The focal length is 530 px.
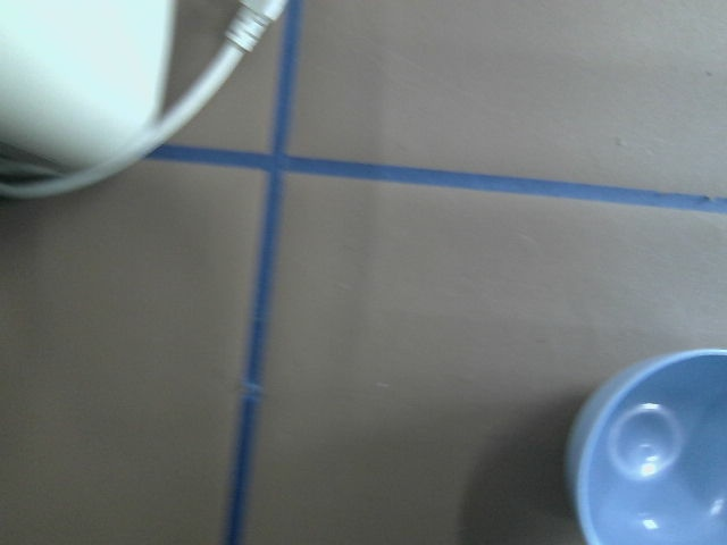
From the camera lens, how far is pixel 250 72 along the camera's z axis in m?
0.313

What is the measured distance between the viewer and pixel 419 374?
0.318 m

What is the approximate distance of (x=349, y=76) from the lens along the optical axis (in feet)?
1.037

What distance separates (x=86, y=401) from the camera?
306 mm

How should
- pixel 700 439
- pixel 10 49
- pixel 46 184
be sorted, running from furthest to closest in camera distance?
pixel 700 439
pixel 46 184
pixel 10 49

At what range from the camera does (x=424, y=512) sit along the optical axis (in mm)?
317

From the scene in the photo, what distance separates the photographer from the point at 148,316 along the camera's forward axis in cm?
30.8

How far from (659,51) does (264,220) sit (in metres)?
0.265

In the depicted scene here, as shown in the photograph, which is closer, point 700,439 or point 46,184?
point 46,184

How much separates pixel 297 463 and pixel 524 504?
0.459ft

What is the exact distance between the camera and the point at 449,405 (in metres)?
0.318

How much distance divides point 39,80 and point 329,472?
24.5 centimetres

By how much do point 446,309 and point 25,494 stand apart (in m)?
0.268

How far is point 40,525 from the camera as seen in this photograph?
0.995ft

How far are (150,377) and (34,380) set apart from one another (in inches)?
2.59

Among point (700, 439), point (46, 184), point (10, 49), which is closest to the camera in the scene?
point (10, 49)

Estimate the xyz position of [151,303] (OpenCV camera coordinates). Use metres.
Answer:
(-0.124, 0.016, 0.308)

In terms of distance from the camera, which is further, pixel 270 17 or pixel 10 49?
pixel 270 17

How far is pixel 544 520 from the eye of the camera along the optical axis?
12.65 inches

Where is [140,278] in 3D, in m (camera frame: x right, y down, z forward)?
(-0.130, 0.002, 0.308)

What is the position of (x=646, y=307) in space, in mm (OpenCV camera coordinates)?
(174, 19, 326)

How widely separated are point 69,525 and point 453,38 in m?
0.366
